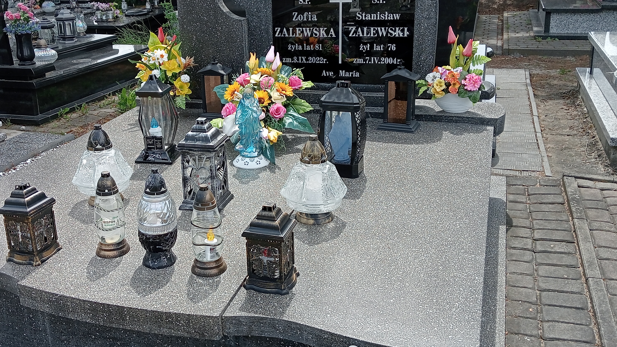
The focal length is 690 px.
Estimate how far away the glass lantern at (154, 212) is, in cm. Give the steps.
Endpoints: (155, 168), (155, 269)
Physical span ≈ 32.5 cm
Span in the image = 269 - 168 = 101 px
Depth = focal length * physical span / span in the image = 690 * 32.5 / 101 = 222.0 cm
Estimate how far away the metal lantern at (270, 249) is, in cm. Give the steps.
Endpoints: (266, 205), (273, 293)
Physical span ≈ 24.7 cm
Span in the image = sqrt((273 - 266)^2 + (293 - 205)^2) = 88 px
Depth = focal length * physical span / span in the image = 690 * 24.7 / 88 = 193.7 cm
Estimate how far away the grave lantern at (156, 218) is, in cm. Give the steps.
Endpoints: (155, 168), (155, 268)
Physical span ≈ 32.5 cm
Span in the image = 268 - 168 = 100 px
Depth = focal length * physical span / span in the image = 690 * 32.5 / 100 = 224.2 cm
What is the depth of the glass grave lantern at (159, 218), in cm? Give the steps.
Endpoints: (156, 168), (155, 268)
Physical span ≈ 32.4 cm
Span in the image = sqrt((156 - 155)^2 + (268 - 168)^2) = 100 px
Depth = focal length * physical span / span in the image = 690 * 32.4 / 100 = 223.6 cm
